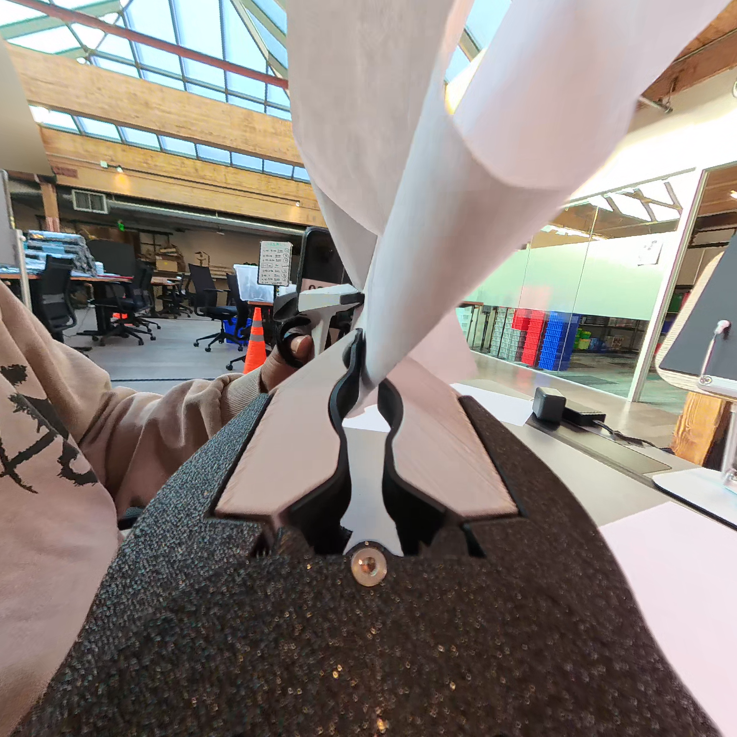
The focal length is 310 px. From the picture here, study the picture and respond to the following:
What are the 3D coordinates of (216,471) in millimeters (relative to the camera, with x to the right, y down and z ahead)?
(-35, 24, 72)

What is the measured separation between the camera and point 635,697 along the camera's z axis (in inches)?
1.54

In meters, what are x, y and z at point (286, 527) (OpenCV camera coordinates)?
(-0.016, 0.031, 0.061)

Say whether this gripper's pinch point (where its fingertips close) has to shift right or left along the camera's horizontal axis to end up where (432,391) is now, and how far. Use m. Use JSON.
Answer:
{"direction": "right", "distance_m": 0.020}

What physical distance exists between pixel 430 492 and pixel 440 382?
0.043m

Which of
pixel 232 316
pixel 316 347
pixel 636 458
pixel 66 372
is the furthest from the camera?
pixel 232 316

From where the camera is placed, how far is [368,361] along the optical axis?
0.111m

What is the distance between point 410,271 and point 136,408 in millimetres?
370

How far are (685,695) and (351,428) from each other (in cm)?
51.5

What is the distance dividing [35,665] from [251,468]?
206mm

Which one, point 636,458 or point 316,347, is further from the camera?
point 636,458

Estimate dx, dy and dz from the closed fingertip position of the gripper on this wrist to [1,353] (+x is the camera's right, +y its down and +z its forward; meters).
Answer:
(-0.282, 0.003, 0.085)

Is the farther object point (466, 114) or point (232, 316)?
point (232, 316)

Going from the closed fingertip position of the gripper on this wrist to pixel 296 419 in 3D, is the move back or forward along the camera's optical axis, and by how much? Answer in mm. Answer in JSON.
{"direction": "back", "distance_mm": 65}

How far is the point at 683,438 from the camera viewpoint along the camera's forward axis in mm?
2071

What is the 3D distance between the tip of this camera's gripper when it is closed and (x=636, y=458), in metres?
0.622

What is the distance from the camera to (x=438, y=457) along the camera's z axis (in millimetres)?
76

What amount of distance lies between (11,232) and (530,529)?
331.5 centimetres

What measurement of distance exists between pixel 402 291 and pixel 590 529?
65mm

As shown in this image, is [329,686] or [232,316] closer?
[329,686]

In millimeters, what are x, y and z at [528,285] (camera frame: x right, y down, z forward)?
(2545, -1314, 4910)

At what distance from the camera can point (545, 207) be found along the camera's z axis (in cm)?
5.2

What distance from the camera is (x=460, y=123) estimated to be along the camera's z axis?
0.052 m

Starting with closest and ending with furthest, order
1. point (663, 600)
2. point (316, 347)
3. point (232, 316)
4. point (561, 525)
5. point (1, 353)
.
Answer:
1. point (561, 525)
2. point (316, 347)
3. point (1, 353)
4. point (663, 600)
5. point (232, 316)

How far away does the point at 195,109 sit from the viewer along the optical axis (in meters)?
4.422

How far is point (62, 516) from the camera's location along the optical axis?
22.1cm

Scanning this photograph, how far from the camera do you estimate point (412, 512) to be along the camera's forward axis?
0.230ft
